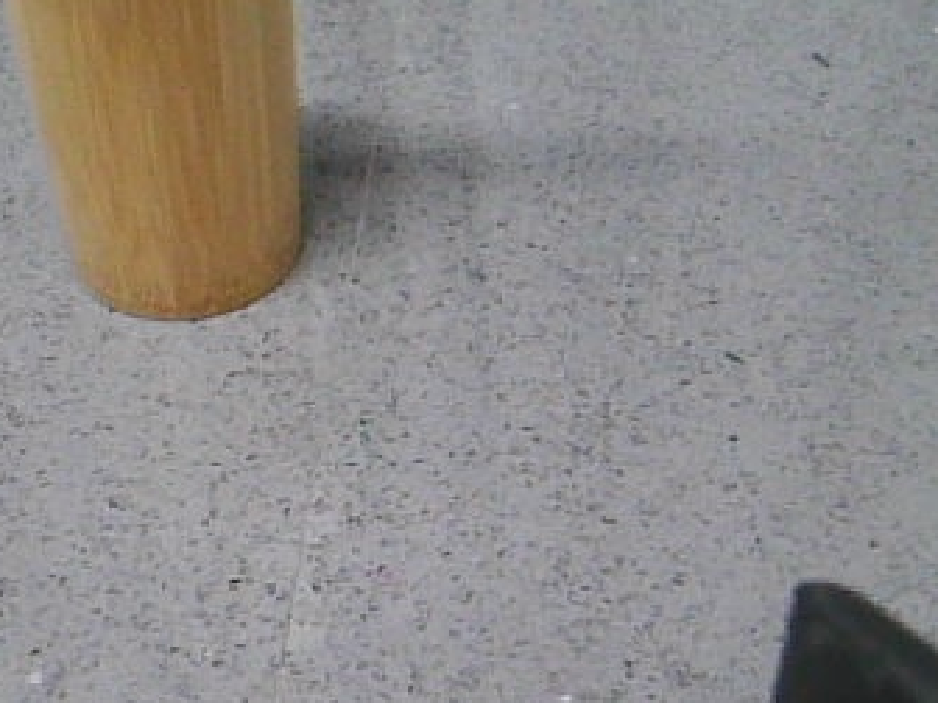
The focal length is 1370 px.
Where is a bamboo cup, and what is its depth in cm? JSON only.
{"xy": [154, 26], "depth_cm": 35.9}
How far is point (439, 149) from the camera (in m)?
0.501
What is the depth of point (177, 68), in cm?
36.9
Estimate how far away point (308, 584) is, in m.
0.364
